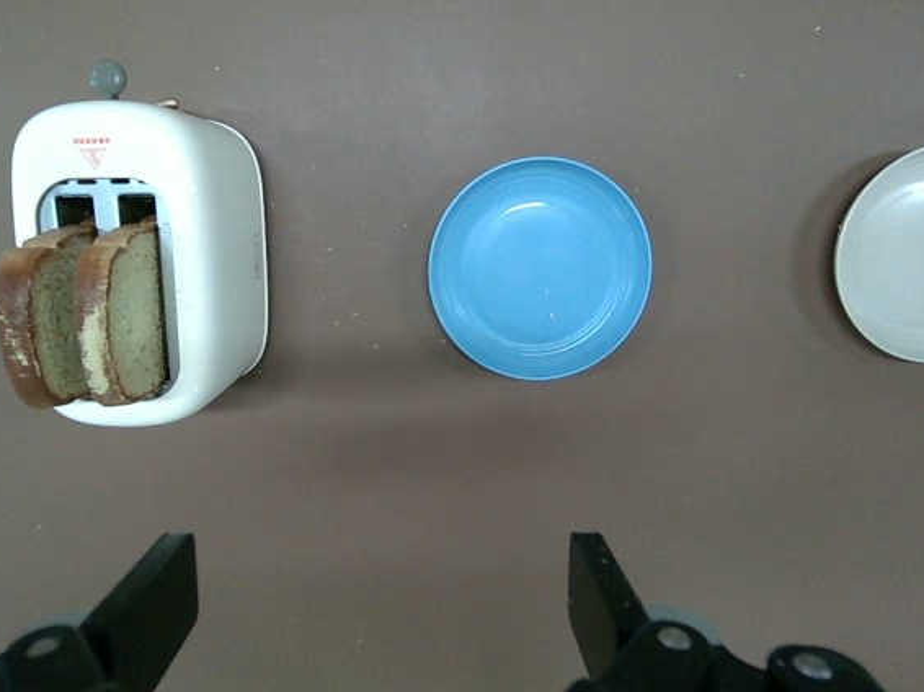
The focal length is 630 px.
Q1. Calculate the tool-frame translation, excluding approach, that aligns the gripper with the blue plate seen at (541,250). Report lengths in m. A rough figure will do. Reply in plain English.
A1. 0.11 m right and 0.08 m up should do it.

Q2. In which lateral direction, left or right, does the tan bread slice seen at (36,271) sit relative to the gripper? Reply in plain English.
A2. That's left.

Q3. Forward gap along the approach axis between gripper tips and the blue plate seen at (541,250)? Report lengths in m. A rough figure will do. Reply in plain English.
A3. I'd say 0.42 m.

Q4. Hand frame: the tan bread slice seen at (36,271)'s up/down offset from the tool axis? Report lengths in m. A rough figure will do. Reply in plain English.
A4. 0.07 m up relative to the gripper axis.

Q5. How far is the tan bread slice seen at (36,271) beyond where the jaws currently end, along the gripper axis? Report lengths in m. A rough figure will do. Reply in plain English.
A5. Approx. 0.20 m.

